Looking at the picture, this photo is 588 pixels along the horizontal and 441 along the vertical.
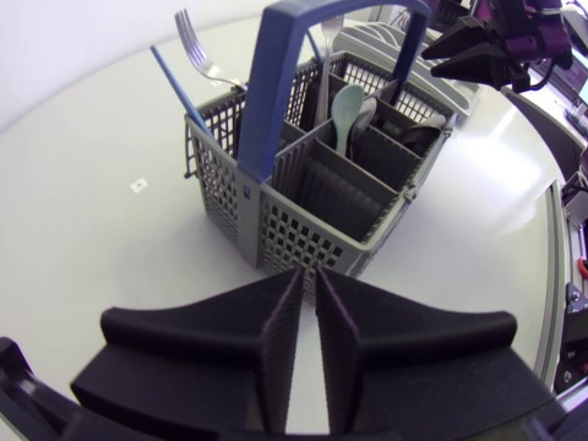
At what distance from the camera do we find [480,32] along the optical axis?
0.22 metres

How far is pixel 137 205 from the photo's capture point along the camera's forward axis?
10.28 inches

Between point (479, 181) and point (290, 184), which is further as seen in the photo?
point (479, 181)

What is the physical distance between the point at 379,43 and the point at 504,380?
676 mm

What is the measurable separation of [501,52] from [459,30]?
0.07 meters

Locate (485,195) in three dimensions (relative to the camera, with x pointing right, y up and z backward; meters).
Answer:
(0.294, 0.034, -0.353)

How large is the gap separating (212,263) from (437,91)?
49.4 centimetres

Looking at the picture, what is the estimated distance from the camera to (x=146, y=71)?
413 millimetres

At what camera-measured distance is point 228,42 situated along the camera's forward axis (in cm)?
51.5

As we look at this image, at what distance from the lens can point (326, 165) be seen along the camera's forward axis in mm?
221

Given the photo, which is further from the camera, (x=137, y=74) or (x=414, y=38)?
(x=137, y=74)

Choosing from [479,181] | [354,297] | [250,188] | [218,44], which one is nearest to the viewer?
[354,297]

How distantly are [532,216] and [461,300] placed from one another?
10.46 inches

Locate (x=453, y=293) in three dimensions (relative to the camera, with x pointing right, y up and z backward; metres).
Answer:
(0.169, -0.081, -0.256)

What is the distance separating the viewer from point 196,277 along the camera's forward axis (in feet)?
0.76

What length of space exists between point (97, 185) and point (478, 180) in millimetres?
535

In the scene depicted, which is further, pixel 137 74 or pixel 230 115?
pixel 137 74

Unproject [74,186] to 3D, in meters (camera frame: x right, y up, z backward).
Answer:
(-0.268, 0.034, -0.258)

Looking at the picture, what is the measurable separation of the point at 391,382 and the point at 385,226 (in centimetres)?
12.7

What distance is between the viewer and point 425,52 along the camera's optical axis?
0.27m

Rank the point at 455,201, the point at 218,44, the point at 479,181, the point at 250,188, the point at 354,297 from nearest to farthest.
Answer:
the point at 354,297
the point at 250,188
the point at 455,201
the point at 479,181
the point at 218,44

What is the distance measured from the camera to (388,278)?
0.26 meters

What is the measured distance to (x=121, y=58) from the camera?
450 millimetres
